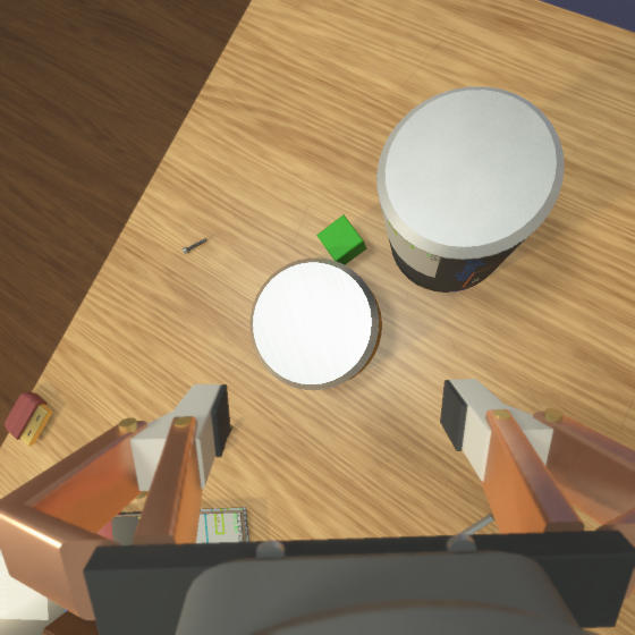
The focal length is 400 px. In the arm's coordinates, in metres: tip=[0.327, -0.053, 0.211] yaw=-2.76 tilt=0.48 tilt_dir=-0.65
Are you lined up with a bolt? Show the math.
Bolt: at (194, 245)
Where the gripper would land: (374, 376)
Offset right in the picture ≈ -0.135 m
Offset up in the picture ≈ 0.102 m
Picture right, in the arm's axes = (cos(yaw), sin(yaw)) = (cos(-2.76), sin(-2.76)) = (-0.928, -0.372)
Picture up, in the arm's axes = (-sin(yaw), cos(yaw)) = (0.372, -0.928)
Move = offset right * picture right + offset up * picture up = -0.135 * (-0.928, -0.372) + 0.102 * (0.372, -0.928) = (0.163, -0.044) m
Target = tip + move = (0.327, -0.053) + (0.163, -0.044) = (0.490, -0.097) m
Length of the move = sqrt(0.163^2 + (-0.044)^2) = 0.169 m
Lined up (within 0.02 m)? 0.169 >= 0.02, so no
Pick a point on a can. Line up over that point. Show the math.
Can: at (315, 324)
Where the gripper would land: (374, 376)
Offset right in the picture ≈ -0.032 m
Offset up in the picture ≈ 0.034 m
Picture right, in the arm's axes = (cos(yaw), sin(yaw)) = (cos(-2.76), sin(-2.76)) = (-0.928, -0.372)
Picture up, in the arm's axes = (-sin(yaw), cos(yaw)) = (0.372, -0.928)
Move = offset right * picture right + offset up * picture up = -0.032 * (-0.928, -0.372) + 0.034 * (0.372, -0.928) = (0.042, -0.020) m
Target = tip + move = (0.327, -0.053) + (0.042, -0.020) = (0.369, -0.073) m
Length of the move = sqrt(0.042^2 + (-0.020)^2) = 0.047 m
Lined up before the move (within 0.02 m)? 0.047 >= 0.02, so no
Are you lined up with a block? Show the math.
Block: at (341, 240)
Where the gripper would land: (374, 376)
Offset right in the picture ≈ -0.016 m
Offset up in the picture ≈ 0.090 m
Picture right, in the arm's axes = (cos(yaw), sin(yaw)) = (cos(-2.76), sin(-2.76)) = (-0.928, -0.372)
Picture up, in the arm's axes = (-sin(yaw), cos(yaw)) = (0.372, -0.928)
Move = offset right * picture right + offset up * picture up = -0.016 * (-0.928, -0.372) + 0.090 * (0.372, -0.928) = (0.048, -0.078) m
Target = tip + move = (0.327, -0.053) + (0.048, -0.078) = (0.375, -0.131) m
Length of the move = sqrt(0.048^2 + (-0.078)^2) = 0.092 m
Lined up (within 0.02 m)? 0.092 >= 0.02, so no
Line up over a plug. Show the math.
Plug: at (27, 417)
Where the gripper would land: (374, 376)
Offset right in the picture ≈ -0.282 m
Offset up in the picture ≈ -0.031 m
Picture right, in the arm's axes = (cos(yaw), sin(yaw)) = (cos(-2.76), sin(-2.76)) = (-0.928, -0.372)
Picture up, in the arm's axes = (-sin(yaw), cos(yaw)) = (0.372, -0.928)
Move = offset right * picture right + offset up * picture up = -0.282 * (-0.928, -0.372) + (-0.031) * (0.372, -0.928) = (0.250, 0.134) m
Target = tip + move = (0.327, -0.053) + (0.250, 0.134) = (0.577, 0.081) m
Length of the move = sqrt(0.250^2 + 0.134^2) = 0.284 m
Lined up before the move (within 0.02 m)? 0.284 >= 0.02, so no
